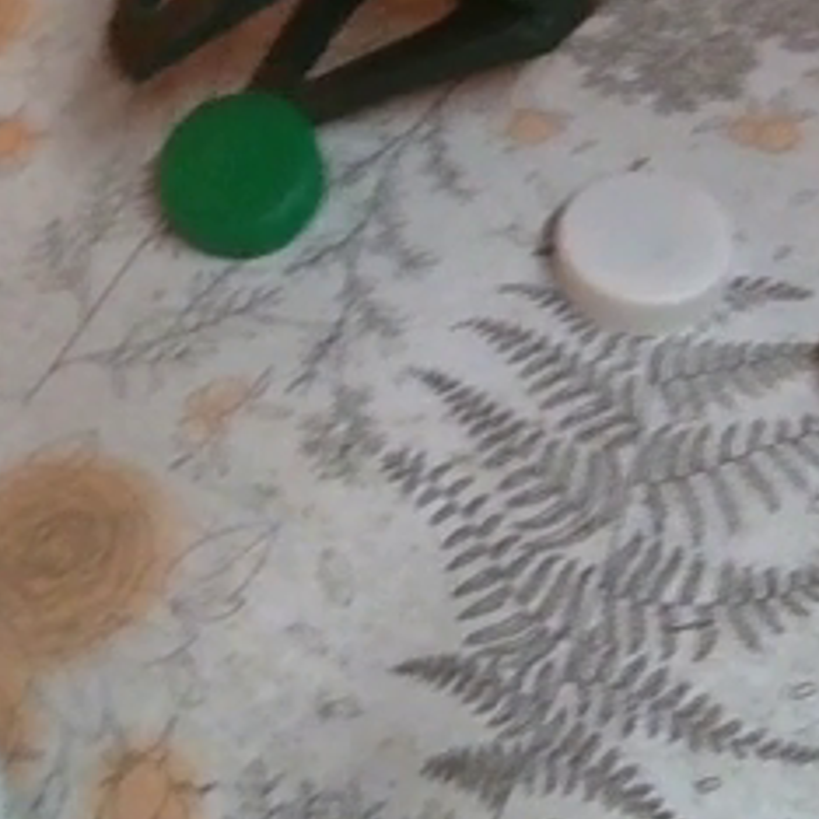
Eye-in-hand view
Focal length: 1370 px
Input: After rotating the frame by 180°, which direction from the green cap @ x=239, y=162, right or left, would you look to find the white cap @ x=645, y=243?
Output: left
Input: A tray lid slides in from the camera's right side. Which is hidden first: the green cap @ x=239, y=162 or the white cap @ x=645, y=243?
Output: the white cap
